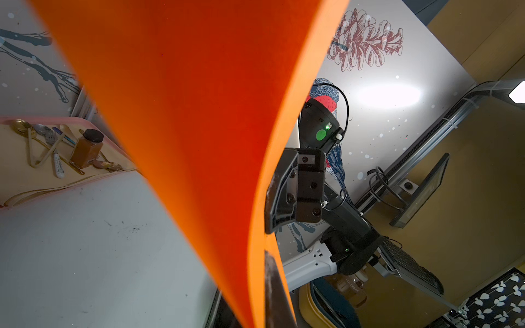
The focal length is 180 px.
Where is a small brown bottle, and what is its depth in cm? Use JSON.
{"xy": [90, 144], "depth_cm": 51.6}
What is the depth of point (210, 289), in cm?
53.1
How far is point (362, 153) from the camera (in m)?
0.668
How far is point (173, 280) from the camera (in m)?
0.482
